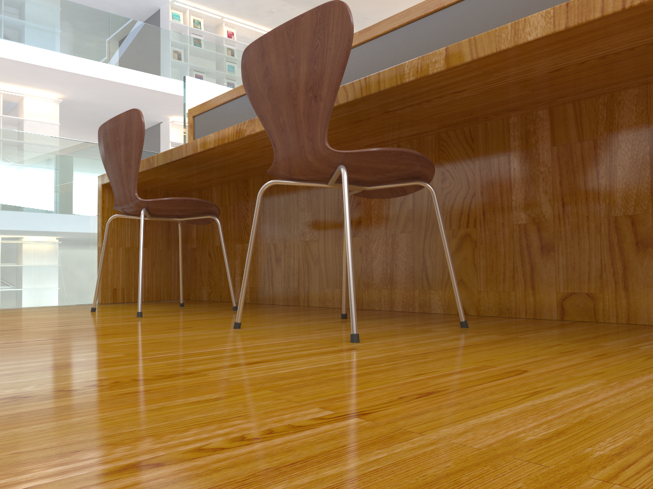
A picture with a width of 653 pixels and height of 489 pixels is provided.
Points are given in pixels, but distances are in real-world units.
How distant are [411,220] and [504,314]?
0.43 m

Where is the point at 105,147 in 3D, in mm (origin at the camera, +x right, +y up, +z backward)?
(-800, 352, -2046)

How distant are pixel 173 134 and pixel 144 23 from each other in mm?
2139

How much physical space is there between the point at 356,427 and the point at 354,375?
246 millimetres

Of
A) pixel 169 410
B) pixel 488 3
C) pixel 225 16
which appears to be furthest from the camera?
pixel 225 16

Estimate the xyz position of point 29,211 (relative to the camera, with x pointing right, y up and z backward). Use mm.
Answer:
(-1299, 143, -2469)

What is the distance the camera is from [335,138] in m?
1.79

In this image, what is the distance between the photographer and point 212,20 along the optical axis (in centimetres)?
1024

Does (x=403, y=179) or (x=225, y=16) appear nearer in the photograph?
(x=403, y=179)

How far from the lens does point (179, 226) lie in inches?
89.8

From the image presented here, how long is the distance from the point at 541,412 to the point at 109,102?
9.08m

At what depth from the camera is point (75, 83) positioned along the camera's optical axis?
771 cm

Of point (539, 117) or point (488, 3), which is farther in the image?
point (488, 3)

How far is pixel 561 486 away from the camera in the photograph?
1.14ft

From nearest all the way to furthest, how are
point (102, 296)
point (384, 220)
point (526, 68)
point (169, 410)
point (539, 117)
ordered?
1. point (169, 410)
2. point (526, 68)
3. point (539, 117)
4. point (384, 220)
5. point (102, 296)

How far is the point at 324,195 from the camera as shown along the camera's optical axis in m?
2.15

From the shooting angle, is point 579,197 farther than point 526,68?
Yes

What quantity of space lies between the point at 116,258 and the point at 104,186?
1.13 feet

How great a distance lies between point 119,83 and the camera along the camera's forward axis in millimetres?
7709

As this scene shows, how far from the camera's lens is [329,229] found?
2.13 metres

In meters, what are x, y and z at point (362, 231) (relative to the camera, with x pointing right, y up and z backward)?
(0.13, 0.05, -2.00)

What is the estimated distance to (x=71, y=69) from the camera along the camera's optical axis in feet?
23.8

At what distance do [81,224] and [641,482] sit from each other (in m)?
2.65
